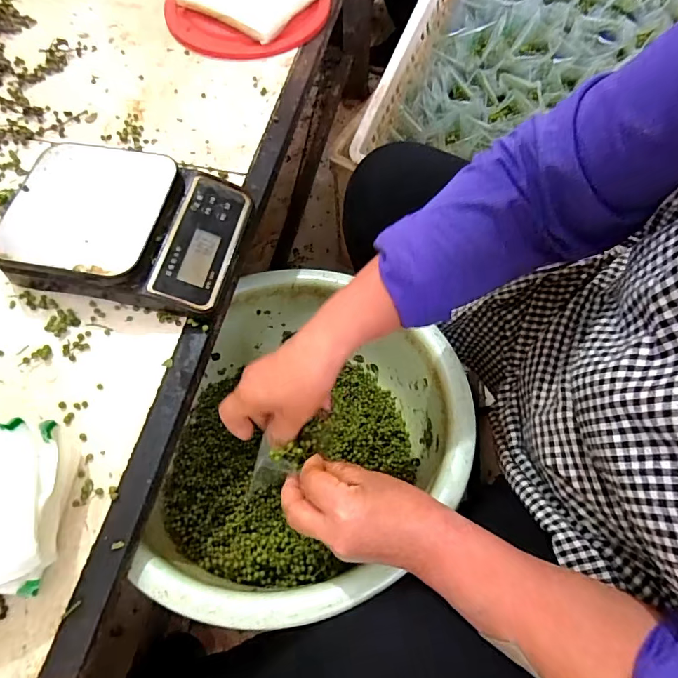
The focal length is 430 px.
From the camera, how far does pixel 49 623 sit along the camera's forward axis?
1.049 feet

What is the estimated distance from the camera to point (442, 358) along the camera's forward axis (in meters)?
0.473

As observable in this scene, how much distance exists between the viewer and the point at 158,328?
417 mm

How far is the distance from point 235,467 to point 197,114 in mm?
430

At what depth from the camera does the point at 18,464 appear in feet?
1.055

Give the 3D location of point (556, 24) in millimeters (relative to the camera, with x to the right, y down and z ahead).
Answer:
(332, -479, 662)

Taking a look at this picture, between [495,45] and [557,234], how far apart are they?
21.93 inches

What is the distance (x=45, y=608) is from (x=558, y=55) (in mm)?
895

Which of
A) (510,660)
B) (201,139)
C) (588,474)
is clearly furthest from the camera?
(201,139)

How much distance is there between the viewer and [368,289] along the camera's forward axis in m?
0.340

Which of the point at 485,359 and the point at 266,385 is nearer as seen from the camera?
the point at 266,385

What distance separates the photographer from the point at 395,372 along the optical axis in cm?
57.4

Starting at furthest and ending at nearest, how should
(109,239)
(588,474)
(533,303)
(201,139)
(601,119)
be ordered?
(201,139)
(533,303)
(109,239)
(588,474)
(601,119)

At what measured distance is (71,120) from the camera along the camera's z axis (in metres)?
0.536

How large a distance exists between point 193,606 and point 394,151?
512mm

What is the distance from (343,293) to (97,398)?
243 millimetres

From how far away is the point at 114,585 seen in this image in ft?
1.096

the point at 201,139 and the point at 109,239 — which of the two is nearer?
the point at 109,239

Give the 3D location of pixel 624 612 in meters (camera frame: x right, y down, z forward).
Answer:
(0.184, 0.176, 0.279)

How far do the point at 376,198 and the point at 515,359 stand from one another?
0.876 ft

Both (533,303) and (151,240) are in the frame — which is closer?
(151,240)

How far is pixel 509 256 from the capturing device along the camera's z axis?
0.339m

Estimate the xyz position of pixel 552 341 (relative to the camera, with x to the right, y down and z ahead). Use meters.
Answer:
(0.207, 0.002, 0.422)
